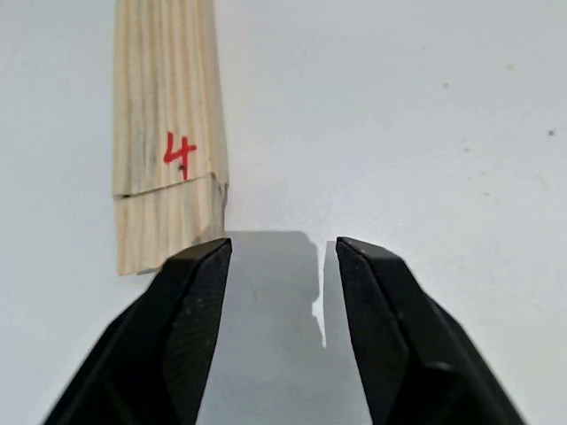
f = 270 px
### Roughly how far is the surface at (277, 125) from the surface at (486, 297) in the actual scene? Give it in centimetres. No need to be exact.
12 cm

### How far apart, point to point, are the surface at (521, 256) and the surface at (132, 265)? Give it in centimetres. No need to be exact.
16 cm

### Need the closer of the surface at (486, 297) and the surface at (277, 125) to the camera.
the surface at (486, 297)

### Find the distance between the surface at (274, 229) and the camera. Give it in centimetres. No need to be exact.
12 cm

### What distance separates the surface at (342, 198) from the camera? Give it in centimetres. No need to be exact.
12 cm

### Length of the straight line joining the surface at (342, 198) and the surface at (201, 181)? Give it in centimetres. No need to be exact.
6 cm

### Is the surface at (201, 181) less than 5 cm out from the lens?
no

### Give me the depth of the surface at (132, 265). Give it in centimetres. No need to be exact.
11 cm

